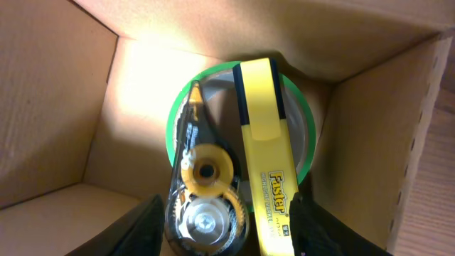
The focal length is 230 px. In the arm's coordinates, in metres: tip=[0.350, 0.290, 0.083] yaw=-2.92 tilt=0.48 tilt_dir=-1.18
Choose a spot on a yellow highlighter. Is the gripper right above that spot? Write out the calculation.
Yellow highlighter: pixel (274, 185)
Going straight down, the gripper lands at: (230, 194)
Error right in the picture ≈ 0.023 m
Error up in the picture ≈ 0.006 m
Picture right, in the arm's axes = (cos(yaw), sin(yaw)) = (cos(-2.92), sin(-2.92)) = (-0.976, -0.220)
Picture up, in the arm's axes = (-sin(yaw), cos(yaw)) = (0.220, -0.976)
Move = error right × picture right + error up × picture up = 0.023 × (-0.976, -0.220) + 0.006 × (0.220, -0.976) = (-0.021, -0.011) m
Target = tip + move = (0.350, 0.290) + (-0.021, -0.011) = (0.329, 0.279) m
Length of the move = √((-0.021)² + (-0.011)²) = 0.024 m
Lined up (within 0.02 m)? 0.024 ≥ 0.02, so no
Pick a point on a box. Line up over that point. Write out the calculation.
Box: pixel (102, 59)
Going straight down, the gripper lands at: (230, 194)
Error right in the picture ≈ -0.105 m
Error up in the picture ≈ 0.091 m
Picture right, in the arm's axes = (cos(yaw), sin(yaw)) = (cos(-2.92), sin(-2.92)) = (-0.976, -0.220)
Picture up, in the arm's axes = (-sin(yaw), cos(yaw)) = (0.220, -0.976)
Move = error right × picture right + error up × picture up = -0.105 × (-0.976, -0.220) + 0.091 × (0.220, -0.976) = (0.122, -0.066) m
Target = tip + move = (0.350, 0.290) + (0.122, -0.066) = (0.472, 0.224) m
Length of the move = √(0.122² + (-0.066)²) = 0.139 m
Lined up before moving (within 0.02 m)? 0.139 ≥ 0.02, so no
